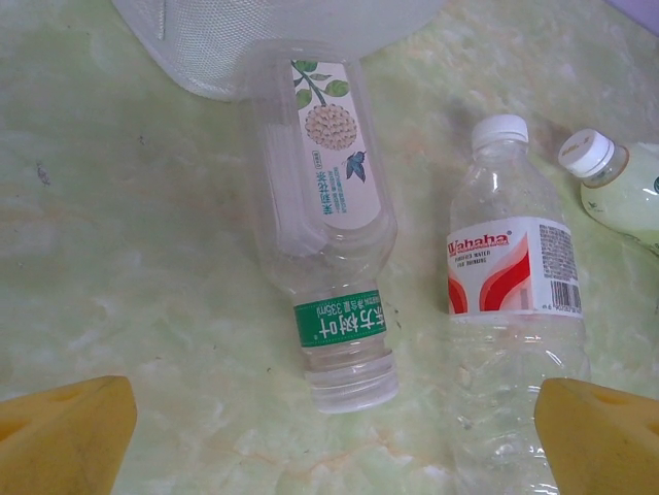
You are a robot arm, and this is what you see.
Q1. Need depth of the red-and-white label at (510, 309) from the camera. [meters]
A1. 0.196 m

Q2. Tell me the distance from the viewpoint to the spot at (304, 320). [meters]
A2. 0.176 m

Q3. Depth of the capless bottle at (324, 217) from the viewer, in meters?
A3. 0.165 m

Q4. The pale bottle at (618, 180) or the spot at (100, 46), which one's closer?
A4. the spot at (100, 46)

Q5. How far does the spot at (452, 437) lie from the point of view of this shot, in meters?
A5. 0.228 m

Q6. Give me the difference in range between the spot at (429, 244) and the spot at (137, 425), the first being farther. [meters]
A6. 0.081 m

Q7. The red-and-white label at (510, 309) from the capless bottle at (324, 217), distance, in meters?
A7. 0.104 m

